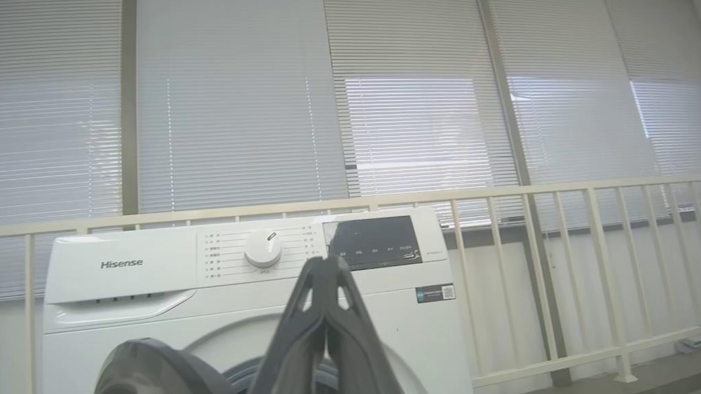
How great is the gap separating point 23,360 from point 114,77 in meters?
0.98

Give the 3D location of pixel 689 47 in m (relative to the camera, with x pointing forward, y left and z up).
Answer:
(1.909, -1.891, 0.837)

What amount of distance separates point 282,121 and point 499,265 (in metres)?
1.04

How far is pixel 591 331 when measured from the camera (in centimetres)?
141.8

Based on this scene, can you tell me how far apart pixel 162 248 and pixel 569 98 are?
1.84 metres

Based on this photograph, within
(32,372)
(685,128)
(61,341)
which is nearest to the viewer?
(61,341)

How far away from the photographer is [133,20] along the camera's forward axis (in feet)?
4.11

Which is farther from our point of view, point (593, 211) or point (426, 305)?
point (593, 211)

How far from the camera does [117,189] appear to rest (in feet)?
3.66

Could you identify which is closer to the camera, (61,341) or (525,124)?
(61,341)

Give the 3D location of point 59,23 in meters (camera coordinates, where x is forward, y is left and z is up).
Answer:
(1.181, 1.079, 0.648)

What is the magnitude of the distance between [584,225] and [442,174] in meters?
0.66

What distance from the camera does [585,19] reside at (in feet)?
5.83

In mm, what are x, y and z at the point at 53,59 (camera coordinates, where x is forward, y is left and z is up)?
(1150, 1073, 499)

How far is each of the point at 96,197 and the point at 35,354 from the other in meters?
0.51

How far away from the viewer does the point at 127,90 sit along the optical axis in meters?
1.19

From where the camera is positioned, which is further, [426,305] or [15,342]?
[15,342]

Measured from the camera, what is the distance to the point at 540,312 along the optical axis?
142.3cm

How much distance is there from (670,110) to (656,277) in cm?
90.1

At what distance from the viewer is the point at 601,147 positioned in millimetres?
1632

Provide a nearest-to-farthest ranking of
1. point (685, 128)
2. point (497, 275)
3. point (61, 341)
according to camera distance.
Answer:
point (61, 341) < point (497, 275) < point (685, 128)

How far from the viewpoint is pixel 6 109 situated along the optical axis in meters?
1.08

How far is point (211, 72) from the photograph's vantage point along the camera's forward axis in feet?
4.24
